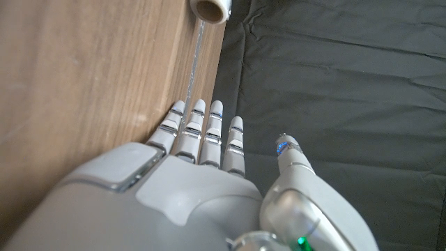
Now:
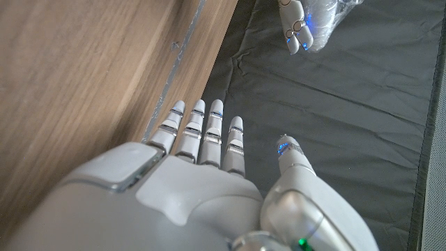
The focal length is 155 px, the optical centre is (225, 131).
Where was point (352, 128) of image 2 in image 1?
[383, 78]
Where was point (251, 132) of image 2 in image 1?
[273, 102]
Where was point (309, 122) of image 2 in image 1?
[335, 80]
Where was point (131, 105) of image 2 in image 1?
[173, 83]
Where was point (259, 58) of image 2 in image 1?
[273, 17]
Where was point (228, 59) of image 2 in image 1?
[239, 25]
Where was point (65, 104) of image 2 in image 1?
[127, 81]
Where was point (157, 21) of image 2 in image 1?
out of view
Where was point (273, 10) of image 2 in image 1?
out of view
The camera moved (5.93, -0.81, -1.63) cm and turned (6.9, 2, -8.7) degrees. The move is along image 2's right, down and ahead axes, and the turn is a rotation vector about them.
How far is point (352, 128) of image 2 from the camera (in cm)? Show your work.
In image 1: (383, 78)
Lens distortion: small, but non-square pixels can throw off triangulation
Depth ≈ 56.1 cm
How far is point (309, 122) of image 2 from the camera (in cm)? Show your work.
In image 1: (335, 80)
Lens distortion: small
With the camera's turn undone = (335, 80) rotated by (-6.9, -2, 8.7) degrees = (329, 117)
Parallax in x = 329 - 309 = 20 px
Pixels from centre = 329 - 225 = 104 px
Depth = (focal length × move right - pixels from centre × move ahead) / parallax = (155 × 5.93 - 104 × (-1.63)) / 20 = (919.15 - (-169.52)) / 20 = 1088.67 / 20 = 54.4 cm
